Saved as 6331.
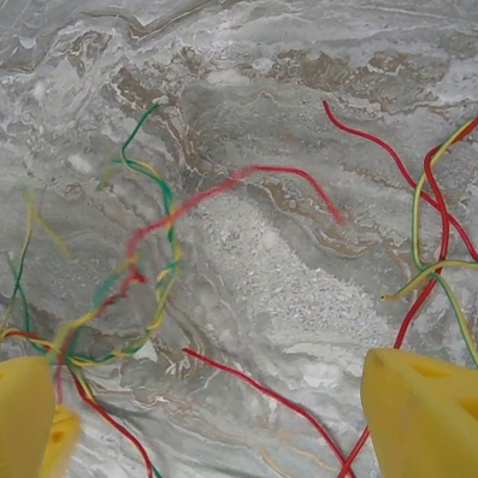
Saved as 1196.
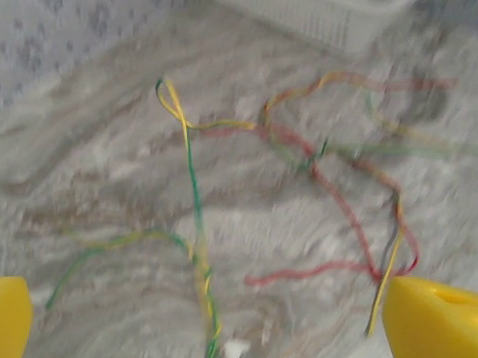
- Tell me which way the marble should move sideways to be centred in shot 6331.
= left
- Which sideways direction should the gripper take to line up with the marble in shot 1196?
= left
